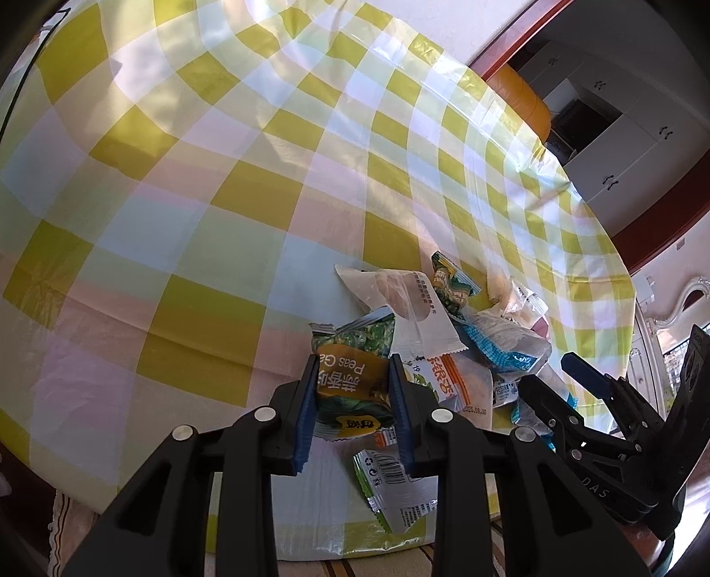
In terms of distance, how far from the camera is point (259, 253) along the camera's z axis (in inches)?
6.14

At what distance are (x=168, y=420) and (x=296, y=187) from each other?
178mm

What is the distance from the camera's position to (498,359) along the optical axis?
0.561 feet

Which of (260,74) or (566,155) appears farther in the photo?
(566,155)

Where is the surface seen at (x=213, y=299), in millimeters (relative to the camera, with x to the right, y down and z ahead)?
(-73, 5, 129)

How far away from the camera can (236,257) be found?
0.482ft

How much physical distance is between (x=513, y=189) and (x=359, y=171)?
0.37 m

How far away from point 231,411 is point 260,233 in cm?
10.6

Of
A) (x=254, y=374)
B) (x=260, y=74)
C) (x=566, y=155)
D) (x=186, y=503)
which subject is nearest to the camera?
(x=186, y=503)

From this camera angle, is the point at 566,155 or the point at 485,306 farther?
the point at 566,155

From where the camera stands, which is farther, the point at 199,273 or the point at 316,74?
the point at 316,74

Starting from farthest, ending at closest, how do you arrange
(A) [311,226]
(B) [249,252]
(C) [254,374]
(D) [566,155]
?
(D) [566,155] → (A) [311,226] → (B) [249,252] → (C) [254,374]

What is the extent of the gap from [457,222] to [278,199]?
0.22 meters

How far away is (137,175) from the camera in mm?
130

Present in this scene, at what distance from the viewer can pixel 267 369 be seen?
127 millimetres

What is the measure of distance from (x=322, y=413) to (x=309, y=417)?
0.02m

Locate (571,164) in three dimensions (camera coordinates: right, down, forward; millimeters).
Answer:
(1810, -1059, 1609)

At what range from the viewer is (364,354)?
0.11 m

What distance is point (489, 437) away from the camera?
2.67 inches

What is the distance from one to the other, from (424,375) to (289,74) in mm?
352

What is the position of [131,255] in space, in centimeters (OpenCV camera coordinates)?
(-12.1, -1.9, 11.2)

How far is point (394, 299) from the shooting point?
0.15 metres

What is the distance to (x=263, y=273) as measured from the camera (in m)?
0.15
